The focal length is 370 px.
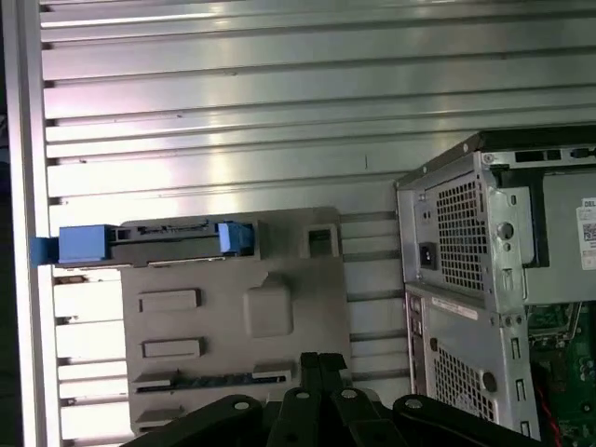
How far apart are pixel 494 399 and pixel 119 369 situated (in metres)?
0.328

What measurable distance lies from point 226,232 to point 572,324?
0.355 meters

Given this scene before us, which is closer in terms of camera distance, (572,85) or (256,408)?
(256,408)

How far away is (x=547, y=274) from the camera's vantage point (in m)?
0.216

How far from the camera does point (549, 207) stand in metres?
0.217

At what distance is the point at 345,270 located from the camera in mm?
369

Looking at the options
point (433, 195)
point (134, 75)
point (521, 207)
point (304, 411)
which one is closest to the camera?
point (304, 411)

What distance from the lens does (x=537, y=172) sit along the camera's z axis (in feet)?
0.685

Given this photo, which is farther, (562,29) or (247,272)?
(562,29)

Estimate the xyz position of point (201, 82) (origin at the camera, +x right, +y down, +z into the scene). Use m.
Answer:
(-0.096, -0.149, 0.374)

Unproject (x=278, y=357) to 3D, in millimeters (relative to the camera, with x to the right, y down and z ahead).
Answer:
(-17, 125, 358)

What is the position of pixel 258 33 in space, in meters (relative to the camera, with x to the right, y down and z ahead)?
(-0.039, -0.201, 0.377)

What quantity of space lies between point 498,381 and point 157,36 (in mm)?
417

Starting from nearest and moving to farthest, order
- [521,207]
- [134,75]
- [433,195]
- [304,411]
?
1. [304,411]
2. [521,207]
3. [433,195]
4. [134,75]

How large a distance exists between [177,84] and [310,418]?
36.0cm

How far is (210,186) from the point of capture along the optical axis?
0.371 m

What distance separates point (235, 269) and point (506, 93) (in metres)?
0.332

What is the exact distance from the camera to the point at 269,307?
22.2 centimetres

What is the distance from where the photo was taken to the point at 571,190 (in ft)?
0.715

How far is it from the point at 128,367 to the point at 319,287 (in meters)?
0.200

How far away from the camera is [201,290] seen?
0.356 meters

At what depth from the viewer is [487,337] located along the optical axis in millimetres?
212

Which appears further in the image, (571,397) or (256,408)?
(571,397)
